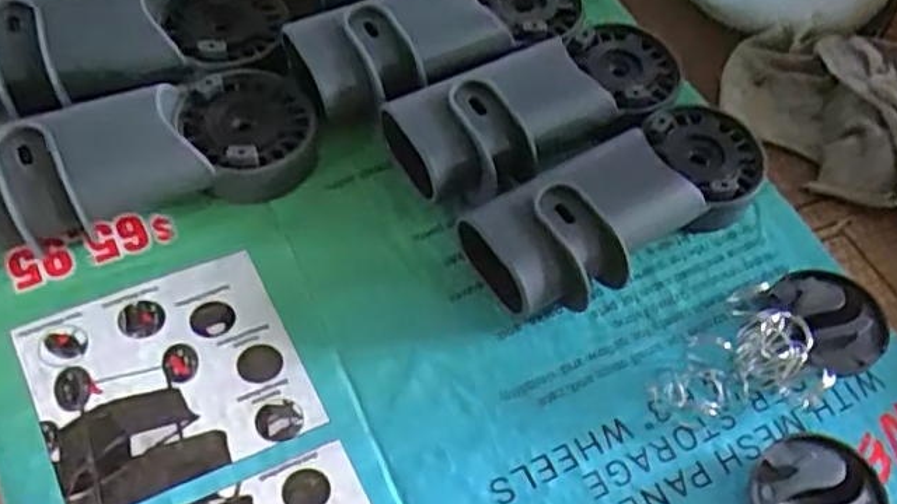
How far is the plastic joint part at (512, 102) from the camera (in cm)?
39.9
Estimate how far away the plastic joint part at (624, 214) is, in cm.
38.0
